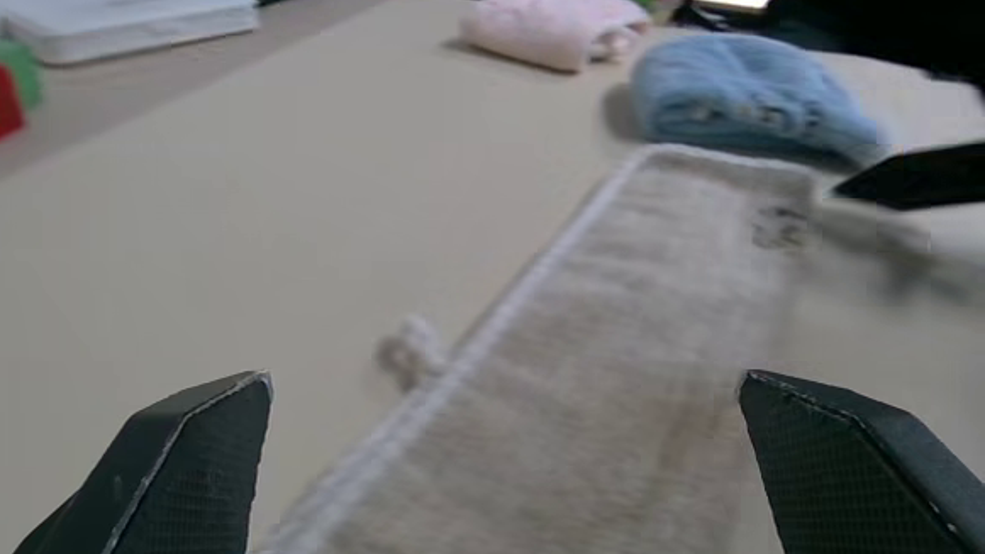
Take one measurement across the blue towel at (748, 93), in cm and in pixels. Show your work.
Real span ≈ 14.9 cm
Endpoints: (633, 80), (859, 107)
Span in pixels = √((859 − 633)² + (107 − 80)²) = 228 px
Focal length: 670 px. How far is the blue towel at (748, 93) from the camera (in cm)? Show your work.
Distance = focal length × real span ÷ span in pixels = 670 × 14.9 ÷ 228 = 43.8 cm
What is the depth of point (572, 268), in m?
0.314
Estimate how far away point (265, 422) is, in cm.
10.2
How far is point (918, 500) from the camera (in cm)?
6.4
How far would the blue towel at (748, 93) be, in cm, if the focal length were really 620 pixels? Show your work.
Distance = focal length × real span ÷ span in pixels = 620 × 14.9 ÷ 228 = 40.5 cm
